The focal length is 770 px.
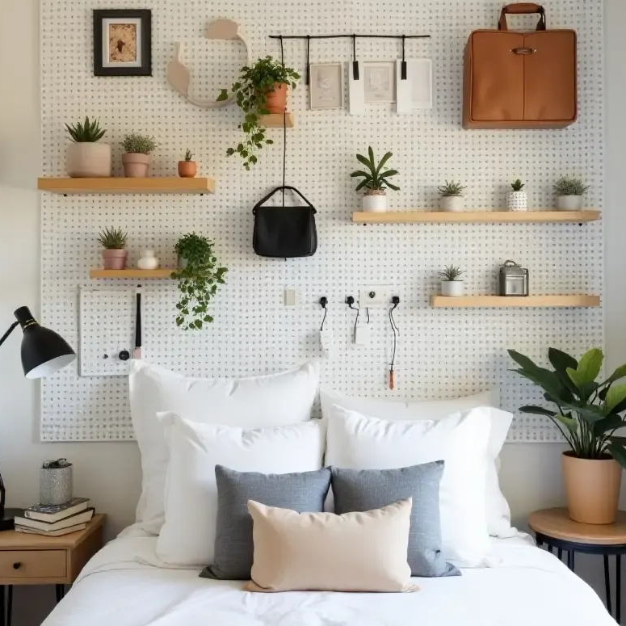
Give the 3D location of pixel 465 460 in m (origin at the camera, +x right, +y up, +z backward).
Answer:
(0.51, -0.49, -2.57)

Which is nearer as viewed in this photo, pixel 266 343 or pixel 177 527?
pixel 177 527

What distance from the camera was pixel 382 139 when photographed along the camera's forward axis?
9.91ft

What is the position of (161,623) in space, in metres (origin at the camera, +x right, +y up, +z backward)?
(-0.38, -0.79, -2.01)

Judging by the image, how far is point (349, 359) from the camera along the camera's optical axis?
120 inches

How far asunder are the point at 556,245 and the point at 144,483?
1809 millimetres

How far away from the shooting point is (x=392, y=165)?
3.02m

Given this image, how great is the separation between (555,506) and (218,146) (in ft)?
6.34

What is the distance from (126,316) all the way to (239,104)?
934 millimetres

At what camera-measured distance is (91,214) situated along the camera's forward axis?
3075 mm

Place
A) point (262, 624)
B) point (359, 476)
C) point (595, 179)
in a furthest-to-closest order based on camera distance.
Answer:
point (595, 179) > point (359, 476) > point (262, 624)

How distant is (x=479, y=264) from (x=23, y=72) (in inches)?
77.0

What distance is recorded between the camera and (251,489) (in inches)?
93.5

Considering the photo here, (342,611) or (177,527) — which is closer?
(342,611)

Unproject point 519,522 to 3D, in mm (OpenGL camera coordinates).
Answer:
(809, -818, -3038)

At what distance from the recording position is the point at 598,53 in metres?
2.97

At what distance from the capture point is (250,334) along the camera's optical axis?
3.06m

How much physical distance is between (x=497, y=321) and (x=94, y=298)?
158 cm

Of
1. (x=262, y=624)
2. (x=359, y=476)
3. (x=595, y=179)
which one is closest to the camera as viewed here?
(x=262, y=624)

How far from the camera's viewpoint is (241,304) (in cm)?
306

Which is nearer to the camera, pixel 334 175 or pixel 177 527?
pixel 177 527

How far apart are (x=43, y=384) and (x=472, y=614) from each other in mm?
1878

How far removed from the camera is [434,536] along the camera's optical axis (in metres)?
2.36
